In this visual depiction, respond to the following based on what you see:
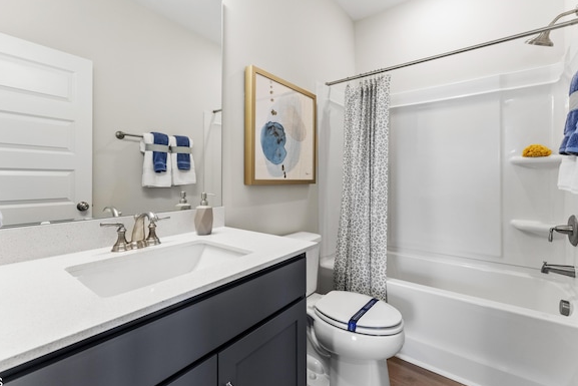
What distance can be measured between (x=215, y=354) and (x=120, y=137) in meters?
0.83

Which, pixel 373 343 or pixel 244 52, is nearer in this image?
pixel 373 343

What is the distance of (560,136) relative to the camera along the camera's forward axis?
173 cm

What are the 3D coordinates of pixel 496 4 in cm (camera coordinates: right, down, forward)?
(151, -137, 193)

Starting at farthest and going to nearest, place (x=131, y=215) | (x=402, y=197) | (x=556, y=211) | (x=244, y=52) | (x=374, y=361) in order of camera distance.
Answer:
(x=402, y=197)
(x=556, y=211)
(x=244, y=52)
(x=374, y=361)
(x=131, y=215)

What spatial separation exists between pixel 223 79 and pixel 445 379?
2.02 meters

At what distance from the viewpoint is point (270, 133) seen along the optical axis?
5.30 feet

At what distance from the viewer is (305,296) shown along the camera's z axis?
1022 mm

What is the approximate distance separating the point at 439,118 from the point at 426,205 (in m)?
0.70

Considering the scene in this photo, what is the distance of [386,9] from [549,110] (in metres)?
1.51

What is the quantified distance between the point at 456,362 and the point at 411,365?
0.25 metres

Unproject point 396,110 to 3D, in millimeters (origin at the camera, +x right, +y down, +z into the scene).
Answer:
(929, -715, 2323)

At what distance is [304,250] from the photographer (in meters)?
0.98

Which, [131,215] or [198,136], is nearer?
[131,215]

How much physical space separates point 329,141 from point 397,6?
1365 mm

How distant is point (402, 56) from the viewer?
7.64 ft

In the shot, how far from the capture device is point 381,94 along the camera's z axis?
174cm

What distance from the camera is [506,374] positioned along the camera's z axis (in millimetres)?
1367

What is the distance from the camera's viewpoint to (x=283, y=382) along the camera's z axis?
2.98 feet

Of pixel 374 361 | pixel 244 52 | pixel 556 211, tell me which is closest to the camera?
pixel 374 361

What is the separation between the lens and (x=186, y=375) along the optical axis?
60 centimetres

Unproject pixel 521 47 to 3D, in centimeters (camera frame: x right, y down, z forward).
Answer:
(163, -102, 186)

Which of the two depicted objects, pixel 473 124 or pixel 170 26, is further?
pixel 473 124
